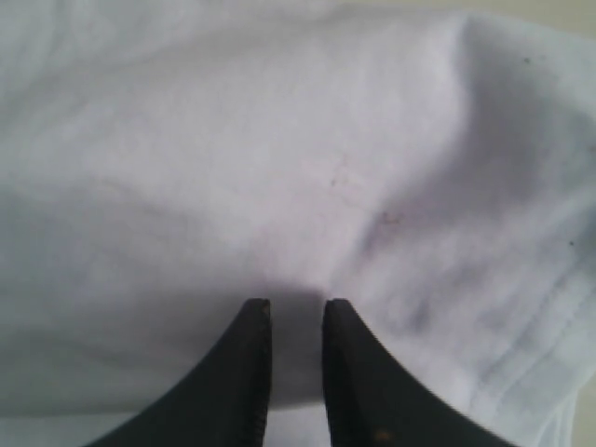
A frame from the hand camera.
Q: Is the stitched hem at 531,373 on the gripper's right or left side?
A: right
Q: Please estimate how far the stitched hem at 531,373 lies ahead of the gripper tips along its pointing axis. Measure in mm.
A: 6
Q: In the wrist-mounted camera's frame, is an up or a down shift needed to point at the stitched hem at 531,373?
A: down
